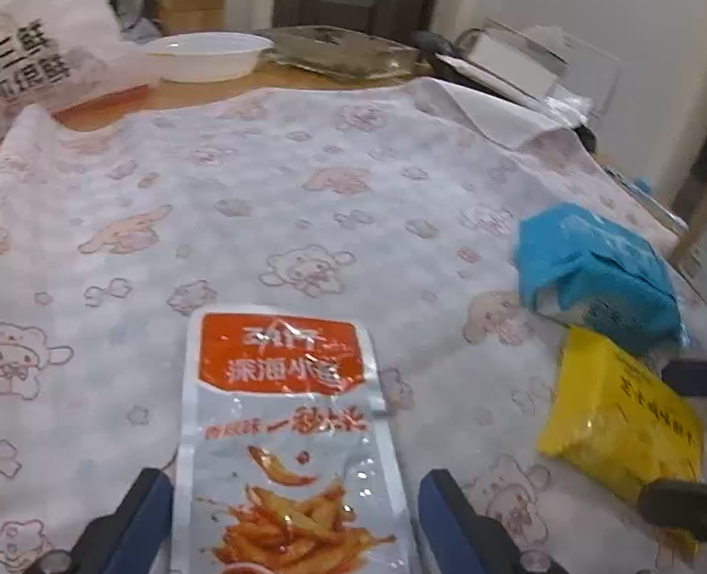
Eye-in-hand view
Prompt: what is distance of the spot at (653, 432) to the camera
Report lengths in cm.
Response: approximately 14.4 centimetres

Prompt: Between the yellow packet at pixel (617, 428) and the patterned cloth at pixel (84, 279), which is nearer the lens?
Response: the yellow packet

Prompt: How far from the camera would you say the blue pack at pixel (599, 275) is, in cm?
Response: approximately 18.3 centimetres

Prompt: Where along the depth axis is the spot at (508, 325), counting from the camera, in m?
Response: approximately 0.198 metres

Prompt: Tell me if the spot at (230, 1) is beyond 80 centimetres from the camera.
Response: yes

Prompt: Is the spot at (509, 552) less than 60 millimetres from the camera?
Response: no

